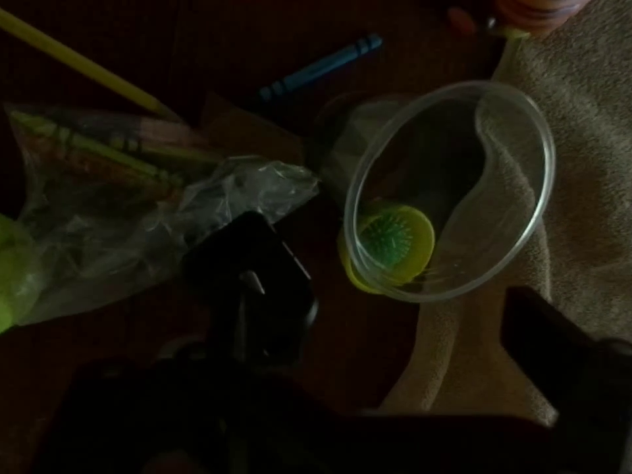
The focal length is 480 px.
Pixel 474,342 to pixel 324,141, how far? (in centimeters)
21.5cm

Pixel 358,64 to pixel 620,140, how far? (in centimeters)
20.7cm

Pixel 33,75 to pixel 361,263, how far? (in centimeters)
17.7cm

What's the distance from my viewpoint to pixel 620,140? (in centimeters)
35.4cm

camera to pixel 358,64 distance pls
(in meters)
0.274m

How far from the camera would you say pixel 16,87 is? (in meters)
0.222m

